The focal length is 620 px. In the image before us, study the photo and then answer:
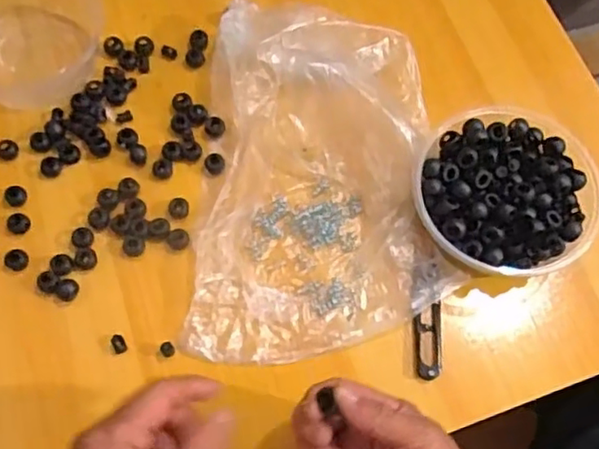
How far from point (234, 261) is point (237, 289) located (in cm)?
2.3

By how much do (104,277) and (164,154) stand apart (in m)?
0.12

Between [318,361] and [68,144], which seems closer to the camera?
[318,361]

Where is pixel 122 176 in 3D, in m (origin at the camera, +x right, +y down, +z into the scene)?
(-0.151, -0.040, 0.534)

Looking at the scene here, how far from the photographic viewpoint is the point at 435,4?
0.62m

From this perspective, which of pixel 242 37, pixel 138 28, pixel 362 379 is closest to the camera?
pixel 362 379

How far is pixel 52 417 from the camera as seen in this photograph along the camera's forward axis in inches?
18.14

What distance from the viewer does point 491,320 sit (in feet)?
1.63

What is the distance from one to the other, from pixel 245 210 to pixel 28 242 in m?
0.18

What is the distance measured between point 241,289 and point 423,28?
1.026 ft

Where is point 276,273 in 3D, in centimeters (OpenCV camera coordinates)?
(-1.9, 4.0, 50.6)

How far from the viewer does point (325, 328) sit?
489 millimetres

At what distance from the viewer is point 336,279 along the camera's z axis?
504mm

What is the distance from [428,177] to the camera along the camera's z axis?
1.618 feet

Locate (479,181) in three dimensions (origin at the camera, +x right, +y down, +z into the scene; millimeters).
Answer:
(142, -34, 491)

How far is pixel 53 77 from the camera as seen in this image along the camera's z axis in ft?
1.86

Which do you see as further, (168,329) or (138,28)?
(138,28)

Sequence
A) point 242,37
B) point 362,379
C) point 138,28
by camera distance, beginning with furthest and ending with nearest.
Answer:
1. point 138,28
2. point 242,37
3. point 362,379

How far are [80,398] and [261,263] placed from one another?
172 mm

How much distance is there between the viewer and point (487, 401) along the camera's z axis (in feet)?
1.55

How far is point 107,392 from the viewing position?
47.2 cm

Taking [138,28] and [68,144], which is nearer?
[68,144]

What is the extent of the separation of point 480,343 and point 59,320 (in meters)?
0.33
